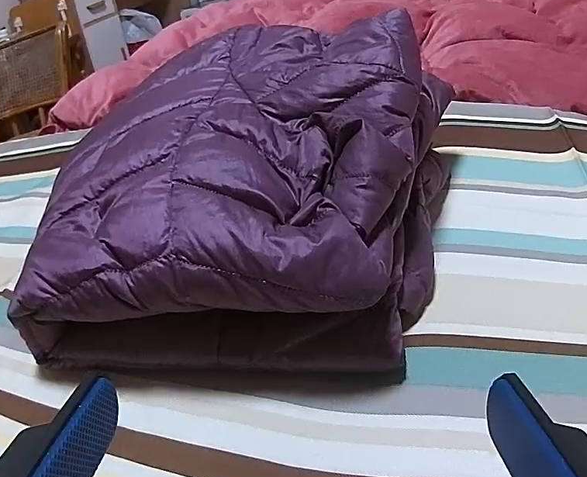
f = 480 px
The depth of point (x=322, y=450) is 192 mm.
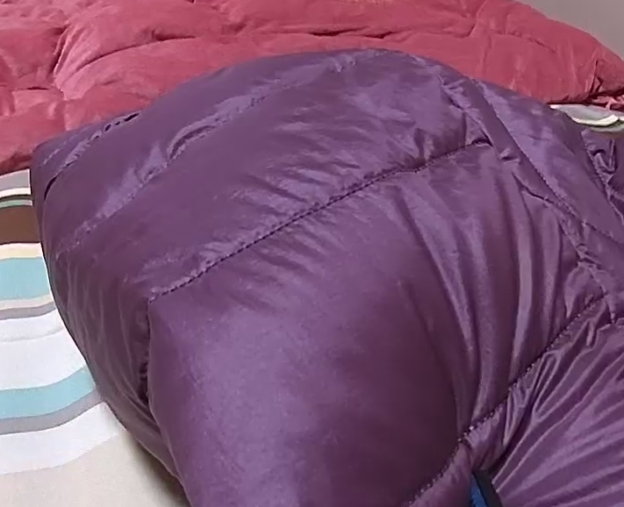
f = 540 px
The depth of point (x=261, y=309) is 116 mm.
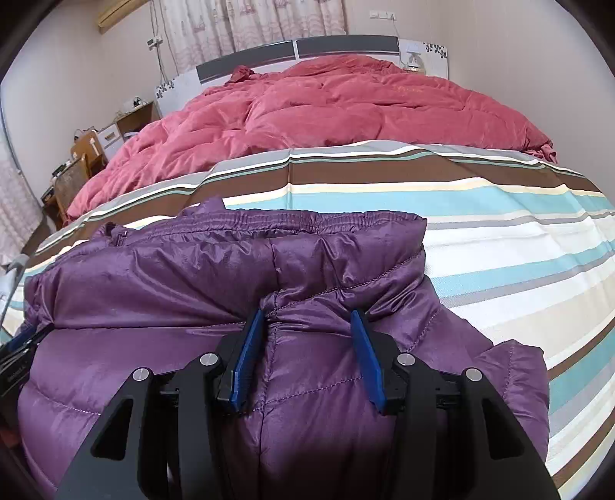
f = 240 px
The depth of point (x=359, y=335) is 98 mm.
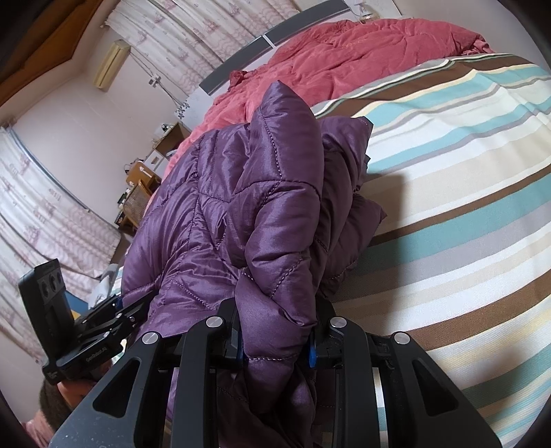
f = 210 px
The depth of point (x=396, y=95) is 235 mm.
